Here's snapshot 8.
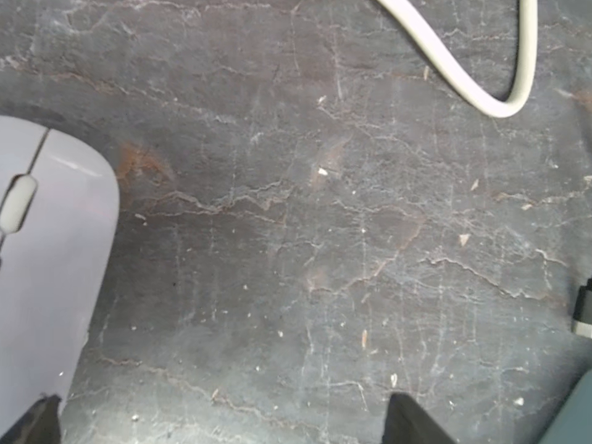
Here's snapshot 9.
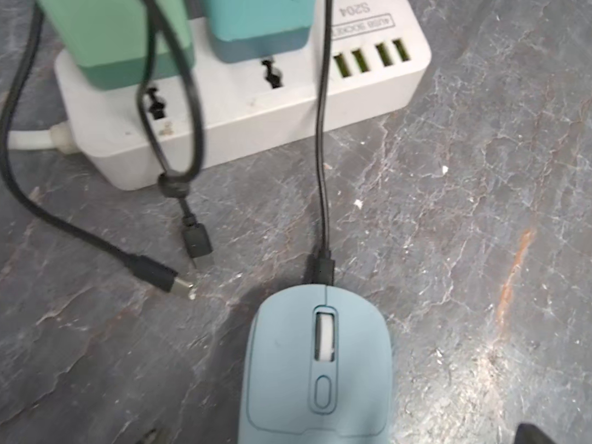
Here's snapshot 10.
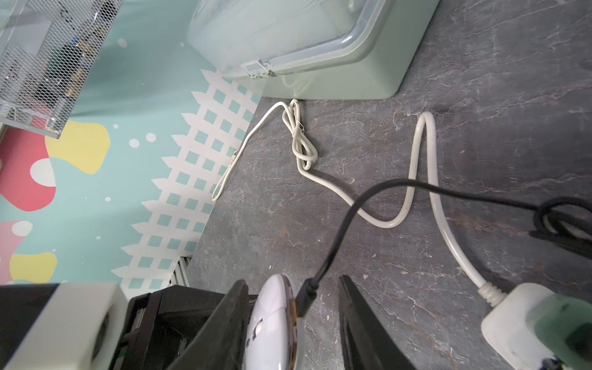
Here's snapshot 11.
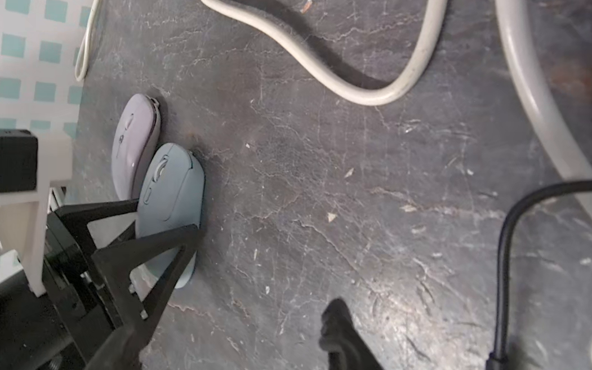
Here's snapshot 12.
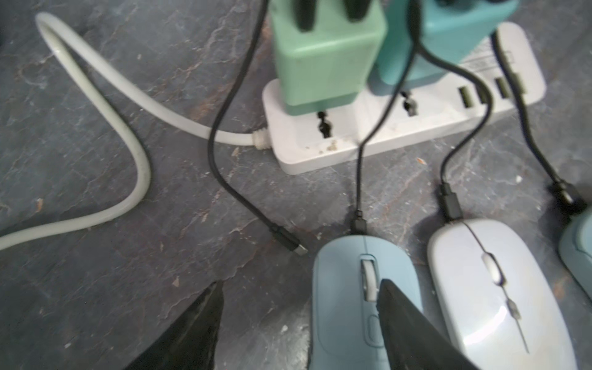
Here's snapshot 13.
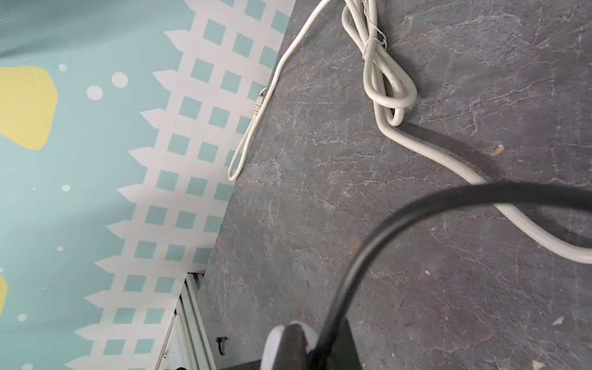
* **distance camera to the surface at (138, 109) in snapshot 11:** 328 mm
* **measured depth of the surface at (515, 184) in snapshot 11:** 156 mm
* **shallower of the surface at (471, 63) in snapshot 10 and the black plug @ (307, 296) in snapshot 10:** the black plug @ (307, 296) in snapshot 10
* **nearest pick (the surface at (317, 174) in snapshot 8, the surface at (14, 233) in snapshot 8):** the surface at (14, 233) in snapshot 8
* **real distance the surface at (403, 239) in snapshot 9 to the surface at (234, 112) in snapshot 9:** 95 mm
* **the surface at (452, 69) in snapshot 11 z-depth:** 167 mm
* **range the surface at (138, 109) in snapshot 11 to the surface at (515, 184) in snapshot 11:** 290 mm
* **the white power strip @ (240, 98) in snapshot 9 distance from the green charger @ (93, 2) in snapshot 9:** 55 mm
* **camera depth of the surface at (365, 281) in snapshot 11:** 199 mm
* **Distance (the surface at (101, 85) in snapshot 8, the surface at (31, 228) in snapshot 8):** 53 mm
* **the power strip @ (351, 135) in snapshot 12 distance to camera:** 114 mm
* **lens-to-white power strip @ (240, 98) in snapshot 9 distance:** 159 mm
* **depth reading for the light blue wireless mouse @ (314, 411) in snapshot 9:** 128 mm
